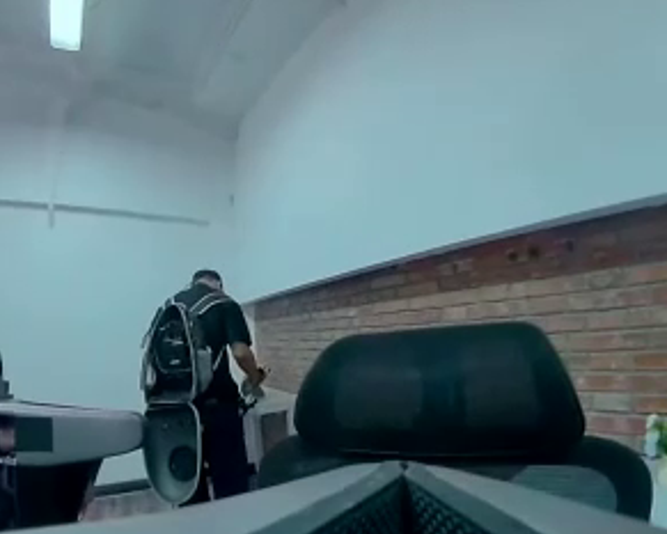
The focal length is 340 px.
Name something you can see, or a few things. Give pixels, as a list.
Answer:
- backpack [200, 377]

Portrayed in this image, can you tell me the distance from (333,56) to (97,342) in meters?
2.47

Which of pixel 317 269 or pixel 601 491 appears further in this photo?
pixel 317 269

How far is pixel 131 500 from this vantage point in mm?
2118

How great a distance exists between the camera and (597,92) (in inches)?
26.56

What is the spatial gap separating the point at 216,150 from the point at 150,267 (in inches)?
46.05

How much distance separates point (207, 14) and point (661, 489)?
2.90m

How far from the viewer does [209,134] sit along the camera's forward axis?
304.1 cm

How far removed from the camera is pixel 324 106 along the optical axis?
180.6 cm

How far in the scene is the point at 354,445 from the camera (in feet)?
1.35

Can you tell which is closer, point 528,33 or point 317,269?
point 528,33

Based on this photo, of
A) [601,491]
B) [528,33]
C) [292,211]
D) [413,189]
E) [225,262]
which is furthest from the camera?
[225,262]

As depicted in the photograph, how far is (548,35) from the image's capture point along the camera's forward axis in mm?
781

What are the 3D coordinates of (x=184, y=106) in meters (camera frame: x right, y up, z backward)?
(-1.290, 1.360, -2.808)

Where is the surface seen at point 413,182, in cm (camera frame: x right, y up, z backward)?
(28.5, 31.3, -121.9)

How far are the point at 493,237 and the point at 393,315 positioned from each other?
610mm

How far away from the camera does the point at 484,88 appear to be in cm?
96.9

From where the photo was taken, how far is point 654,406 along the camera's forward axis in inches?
22.94
